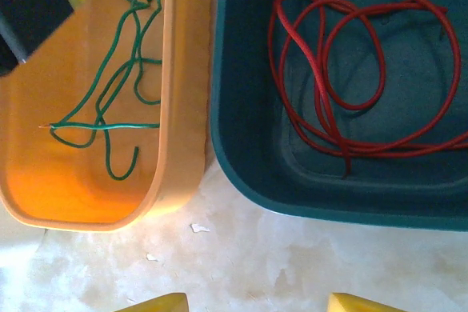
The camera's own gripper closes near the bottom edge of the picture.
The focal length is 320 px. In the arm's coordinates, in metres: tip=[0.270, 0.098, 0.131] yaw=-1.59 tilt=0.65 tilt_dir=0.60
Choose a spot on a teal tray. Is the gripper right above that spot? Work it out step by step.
Teal tray: pixel (256, 179)
Where the gripper would land: (331, 254)
Error right in the picture ≈ -0.035 m
Error up in the picture ≈ 0.046 m
Picture right, in the arm's axes = (cos(yaw), sin(yaw)) = (cos(-1.59), sin(-1.59)) = (-0.019, -1.000)
Picture up, in the arm's axes = (-sin(yaw), cos(yaw)) = (1.000, -0.019)
Move = error right · picture right + error up · picture up = -0.035 · (-0.019, -1.000) + 0.046 · (1.000, -0.019) = (0.047, 0.034) m
Goal = tip + move = (0.270, 0.098) + (0.047, 0.034) = (0.317, 0.132) m
Distance to move = √(0.047² + 0.034²) = 0.058 m
Lined up (within 0.02 m)? 0.058 ≥ 0.02, so no
